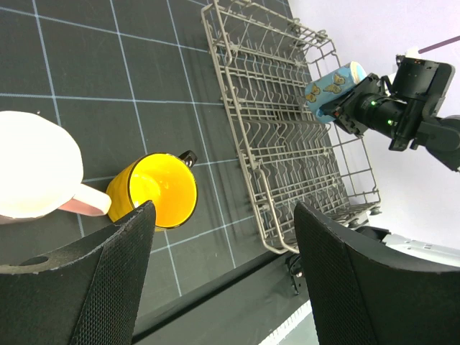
Is the orange-yellow mug located at x=162, y=190 on the left or right of the gripper as seen in the photo? Tell me briefly. Should be left.
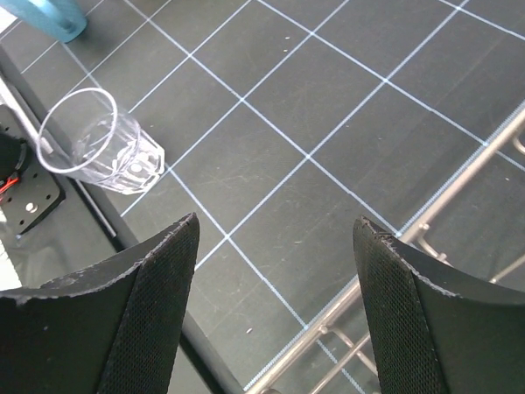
Is the small blue cup located at x=44, y=9 on the left or right of the gripper as seen in the photo? Tell me briefly. Should be left.
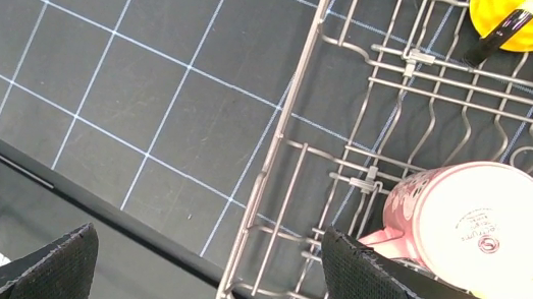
Is the pink mug located at x=469, y=236 on the left or right of the gripper as seen in the photo? Tell me briefly. Should be right.
